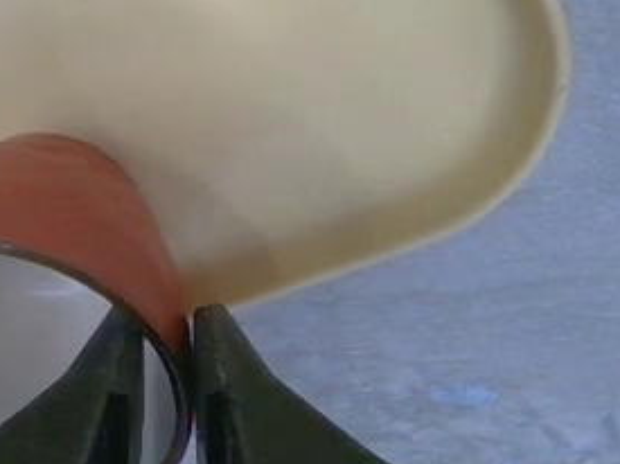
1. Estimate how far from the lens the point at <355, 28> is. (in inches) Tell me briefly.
From the lens, the point at <355, 28> is about 6.2 in away.
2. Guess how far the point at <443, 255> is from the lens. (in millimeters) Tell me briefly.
The estimated depth of the point at <443, 255> from the camera is 194 mm.
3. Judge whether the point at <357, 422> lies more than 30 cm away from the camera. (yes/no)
No
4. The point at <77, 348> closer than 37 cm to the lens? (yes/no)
Yes
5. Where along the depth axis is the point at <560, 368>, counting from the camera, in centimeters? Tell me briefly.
The depth of the point at <560, 368> is 21.5 cm.
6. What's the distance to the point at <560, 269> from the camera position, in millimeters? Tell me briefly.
The z-distance from the camera to the point at <560, 269> is 197 mm.
